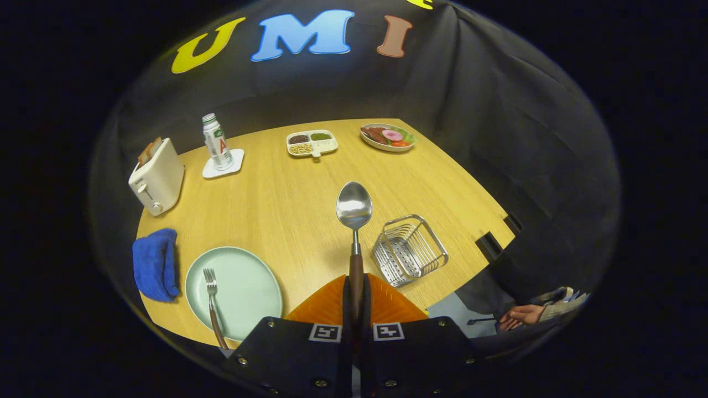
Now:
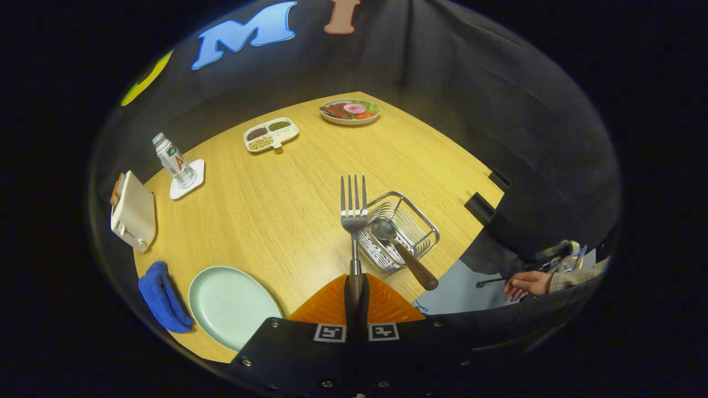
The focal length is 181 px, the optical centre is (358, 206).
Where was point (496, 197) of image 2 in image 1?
[506, 239]
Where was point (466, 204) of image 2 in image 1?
[476, 241]
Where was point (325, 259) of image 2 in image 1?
[338, 264]
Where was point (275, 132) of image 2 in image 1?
[316, 142]
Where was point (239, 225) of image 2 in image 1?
[265, 217]
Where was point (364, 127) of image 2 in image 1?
[397, 155]
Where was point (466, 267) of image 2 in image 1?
[462, 304]
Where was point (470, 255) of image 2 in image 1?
[469, 294]
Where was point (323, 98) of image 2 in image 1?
[364, 119]
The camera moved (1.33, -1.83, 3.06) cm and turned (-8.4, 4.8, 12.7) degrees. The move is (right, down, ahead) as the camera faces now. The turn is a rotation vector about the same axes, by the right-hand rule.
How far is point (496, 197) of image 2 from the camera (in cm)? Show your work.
Same point in image 1: (506, 239)
Lens distortion: too large to triangulate
Depth by eye ≈ 35.8 cm
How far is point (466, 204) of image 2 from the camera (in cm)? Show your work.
Same point in image 1: (476, 241)
Lens distortion: too large to triangulate
Depth by eye ≈ 33.2 cm
